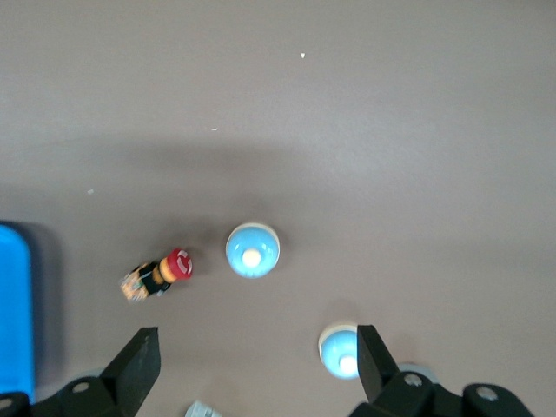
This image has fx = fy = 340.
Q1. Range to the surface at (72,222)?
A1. About 40.9cm from the camera.

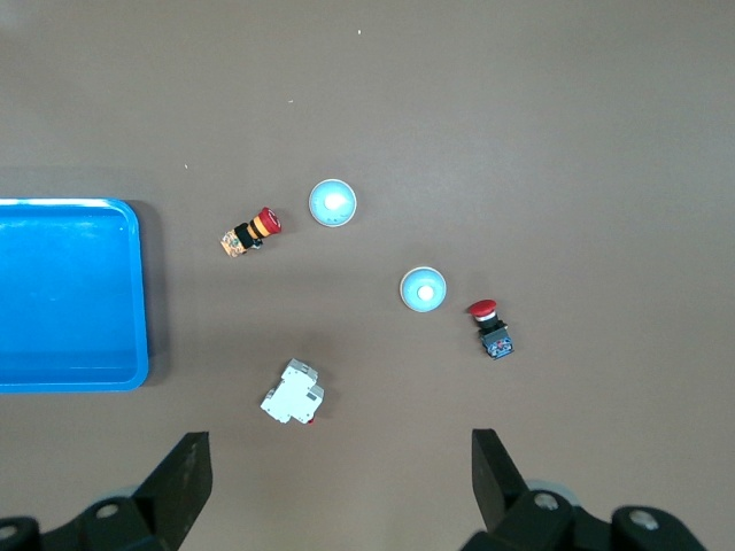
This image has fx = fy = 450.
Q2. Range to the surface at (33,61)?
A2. About 58.0cm from the camera.

